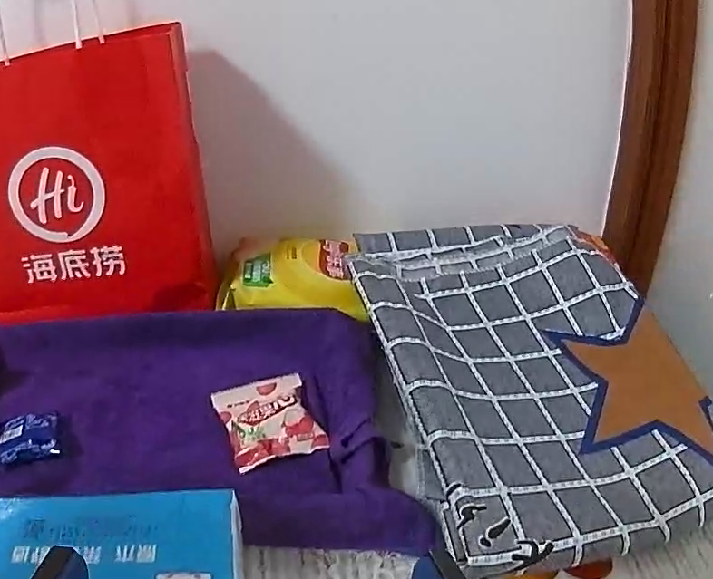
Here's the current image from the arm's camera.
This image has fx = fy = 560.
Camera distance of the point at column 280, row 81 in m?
0.494
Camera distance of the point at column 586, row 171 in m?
0.594
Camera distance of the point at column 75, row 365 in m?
0.436
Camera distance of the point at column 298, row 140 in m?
0.526
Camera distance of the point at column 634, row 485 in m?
0.333
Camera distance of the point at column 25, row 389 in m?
0.408
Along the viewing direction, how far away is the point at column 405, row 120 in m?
0.536
